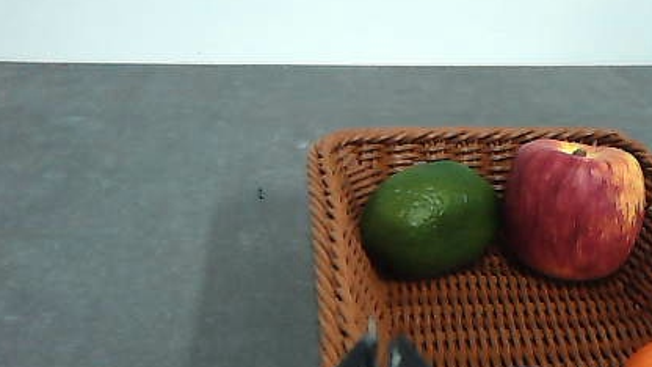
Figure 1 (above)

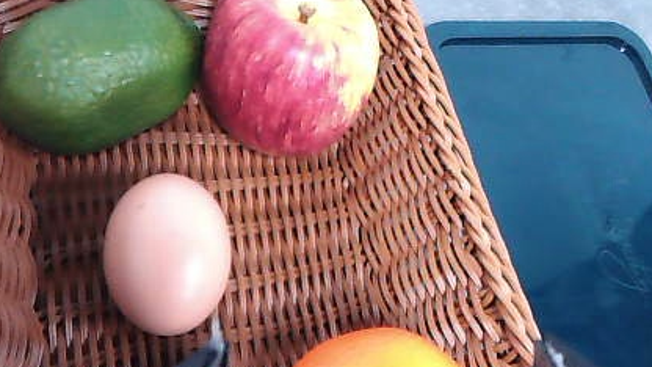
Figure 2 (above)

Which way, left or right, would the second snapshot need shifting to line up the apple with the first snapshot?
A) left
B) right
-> B
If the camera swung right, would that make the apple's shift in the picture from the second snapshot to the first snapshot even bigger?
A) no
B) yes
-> A
